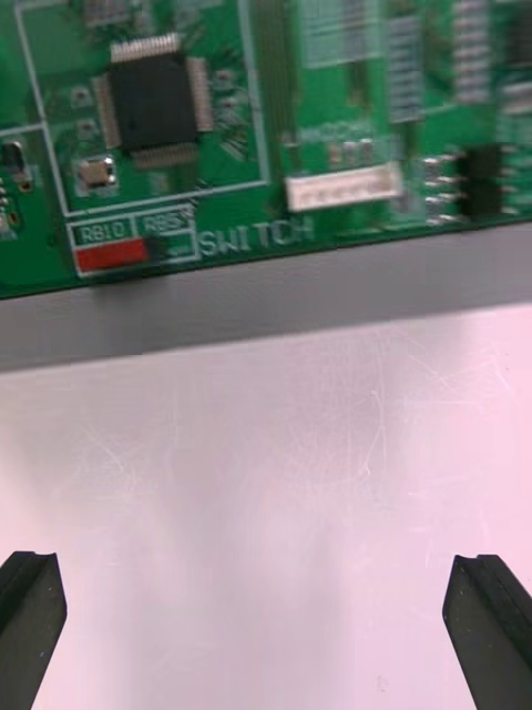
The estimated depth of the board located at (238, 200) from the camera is 2.1 inches.
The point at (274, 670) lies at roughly 8.9 inches from the camera.
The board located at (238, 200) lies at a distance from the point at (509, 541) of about 8.5 inches.
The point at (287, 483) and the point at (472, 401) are 3.5 inches apart.
